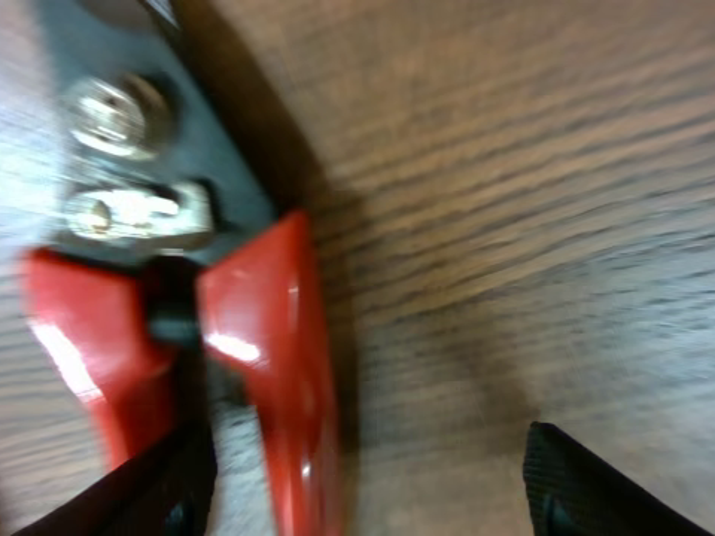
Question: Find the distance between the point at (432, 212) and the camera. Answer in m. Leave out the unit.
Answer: 0.084

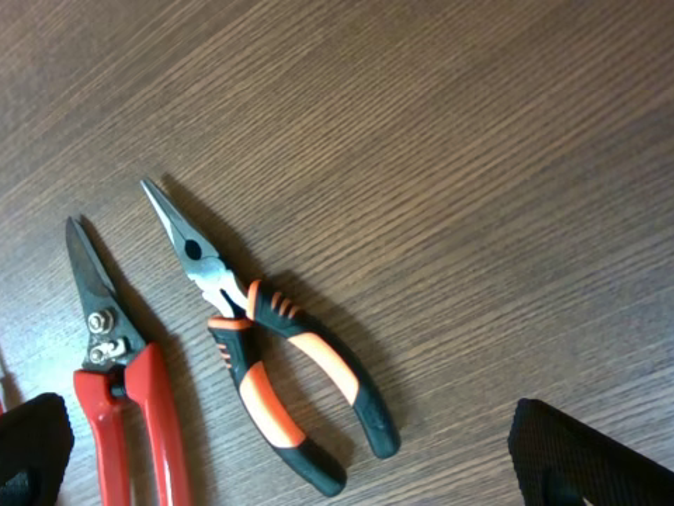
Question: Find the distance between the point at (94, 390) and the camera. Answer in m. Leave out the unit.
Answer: 0.211

